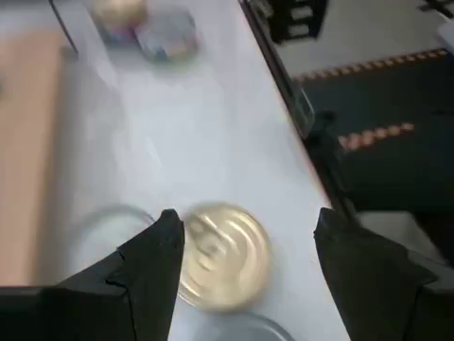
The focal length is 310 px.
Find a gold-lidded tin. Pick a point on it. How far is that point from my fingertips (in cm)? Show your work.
Where the fingertips would meet: at (249, 227), depth ≈ 11.0 cm
Gold-lidded tin: at (222, 255), depth ≈ 24.7 cm
Ahead = object depth - fingertip depth = 24.7 - 11.0 = 13.7 cm
Right of the fingertips ≈ -0.8 cm
Down from the fingertips ≈ 4.6 cm
Distance = sqrt(ahead^2 + right^2 + down^2) = sqrt(13.7^2 + (-0.8)^2 + 4.6^2) = 14.5 cm
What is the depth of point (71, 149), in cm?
37.6
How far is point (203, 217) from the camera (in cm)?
26.5
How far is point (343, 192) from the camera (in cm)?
30.7
